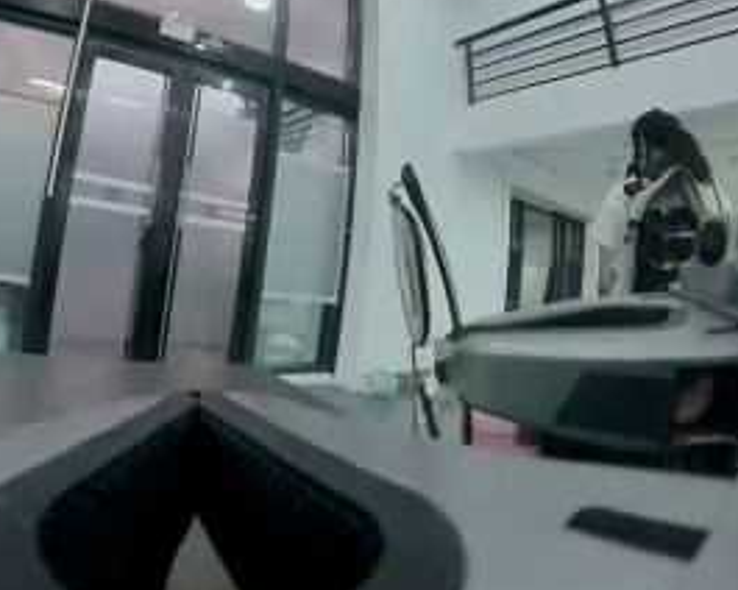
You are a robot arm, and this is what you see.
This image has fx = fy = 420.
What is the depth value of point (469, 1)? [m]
4.28 m.
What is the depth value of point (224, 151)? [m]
2.84 m.
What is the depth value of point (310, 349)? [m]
3.73 m.
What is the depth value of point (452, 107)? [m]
4.24 m.
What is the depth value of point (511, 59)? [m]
4.07 m.
